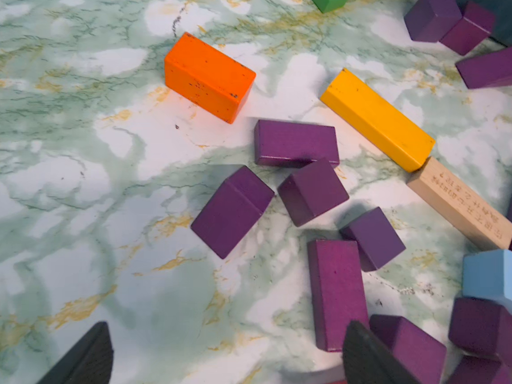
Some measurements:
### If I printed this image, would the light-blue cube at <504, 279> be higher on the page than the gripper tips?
yes

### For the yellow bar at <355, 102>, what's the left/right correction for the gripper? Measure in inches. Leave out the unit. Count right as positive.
4.2

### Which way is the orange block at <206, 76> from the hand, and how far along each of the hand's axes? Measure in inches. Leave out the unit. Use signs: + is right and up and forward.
[-0.4, 1.8, 5.8]

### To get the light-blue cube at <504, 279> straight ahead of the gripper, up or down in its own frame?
down

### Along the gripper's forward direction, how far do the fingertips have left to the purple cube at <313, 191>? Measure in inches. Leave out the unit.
3.9

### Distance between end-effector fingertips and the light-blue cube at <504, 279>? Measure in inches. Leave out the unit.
7.9

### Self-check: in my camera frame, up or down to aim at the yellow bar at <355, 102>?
up

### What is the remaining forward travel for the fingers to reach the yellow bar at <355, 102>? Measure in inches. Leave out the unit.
6.8

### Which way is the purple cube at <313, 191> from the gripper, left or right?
right

